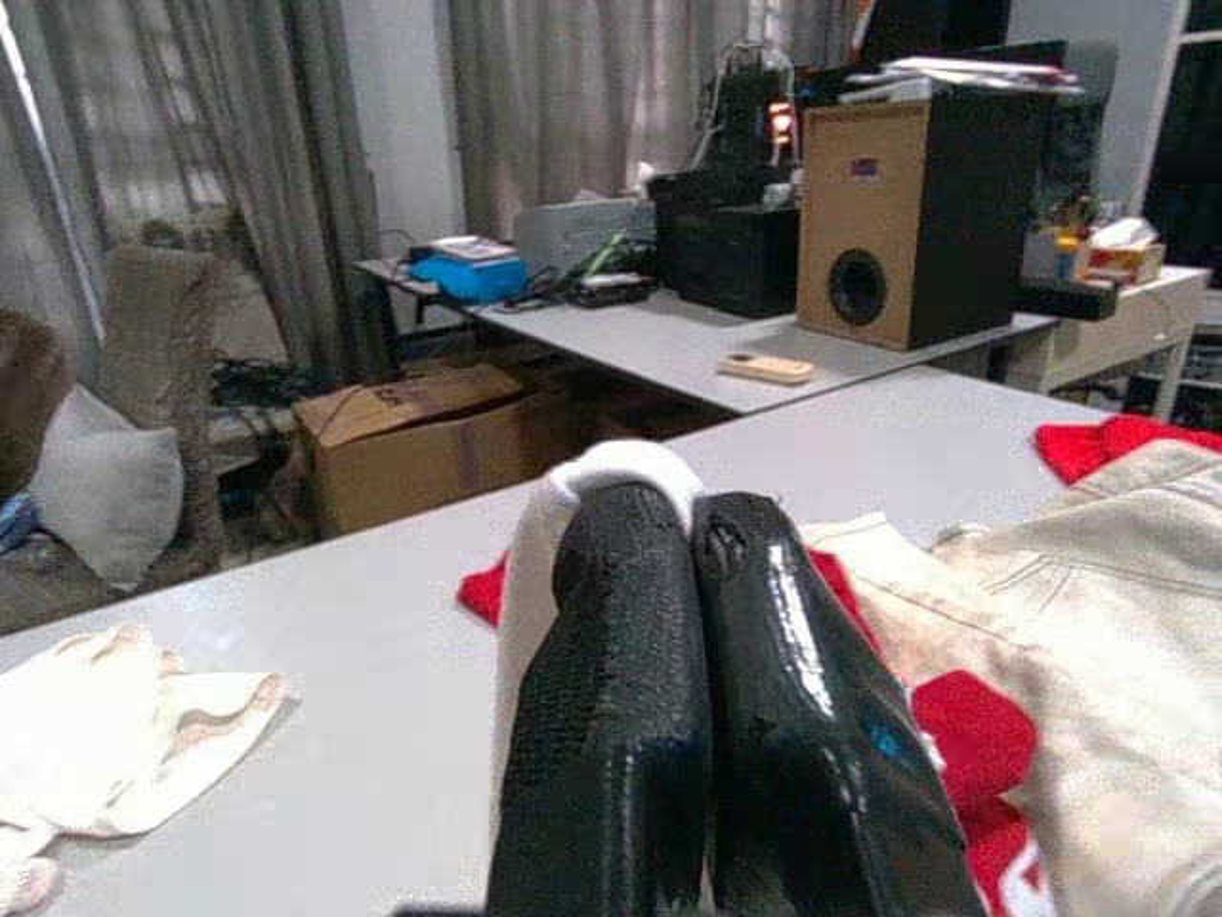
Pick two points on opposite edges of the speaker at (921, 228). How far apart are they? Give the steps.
Real span ≈ 31.2 cm
Edges: (917, 345), (927, 101)
Span in pixels = √((927 − 917)² + (345 − 101)²) = 244 px
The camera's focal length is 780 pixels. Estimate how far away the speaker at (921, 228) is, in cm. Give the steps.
Depth = focal length × real span ÷ span in pixels = 780 × 31.2 ÷ 244 = 99.7 cm
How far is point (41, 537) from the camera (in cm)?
118.3
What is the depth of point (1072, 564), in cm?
50.1
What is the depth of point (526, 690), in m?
0.066
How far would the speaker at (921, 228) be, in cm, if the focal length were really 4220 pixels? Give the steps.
Depth = focal length × real span ÷ span in pixels = 4220 × 31.2 ÷ 244 = 539.6 cm
